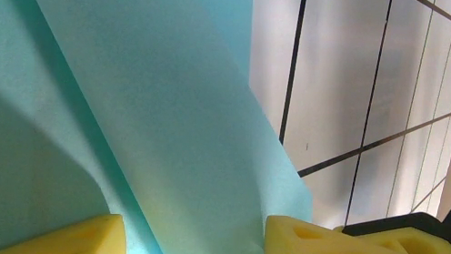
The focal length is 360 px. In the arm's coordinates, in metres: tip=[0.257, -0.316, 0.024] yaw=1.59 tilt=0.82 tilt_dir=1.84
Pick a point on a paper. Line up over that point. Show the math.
Paper: pixel (208, 169)
Where the gripper would land: (192, 232)
Error right in the picture ≈ -0.002 m
Error up in the picture ≈ 0.021 m
Picture right, in the arm's axes = (cos(yaw), sin(yaw)) = (cos(1.59), sin(1.59)) = (-0.019, 1.000)
Picture up, in the arm's axes = (-sin(yaw), cos(yaw)) = (-1.000, -0.019)
Move = error right * picture right + error up * picture up = -0.002 * (-0.019, 1.000) + 0.021 * (-1.000, -0.019) = (-0.021, -0.002) m
New position = tip + move = (0.257, -0.316) + (-0.021, -0.002) = (0.236, -0.318) m
Distance to move = sqrt((-0.021)^2 + (-0.002)^2) = 0.021 m
Lined up before the move (within 0.02 m)? 0.021 >= 0.02, so no
